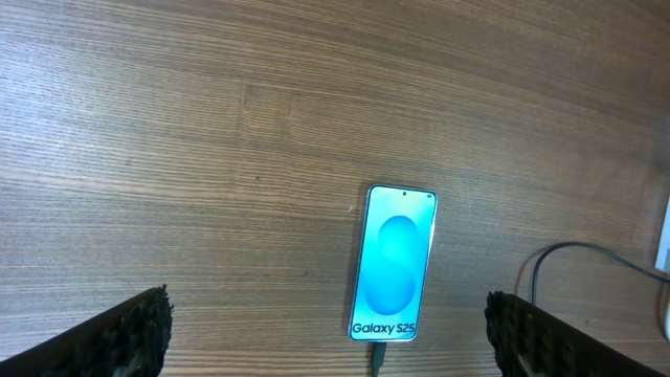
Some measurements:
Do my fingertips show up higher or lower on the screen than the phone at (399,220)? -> Lower.
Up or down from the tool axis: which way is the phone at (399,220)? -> Down.
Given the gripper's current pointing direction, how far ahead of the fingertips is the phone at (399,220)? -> Around 20 centimetres.
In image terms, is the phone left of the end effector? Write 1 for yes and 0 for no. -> 0
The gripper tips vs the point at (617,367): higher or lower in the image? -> Higher.
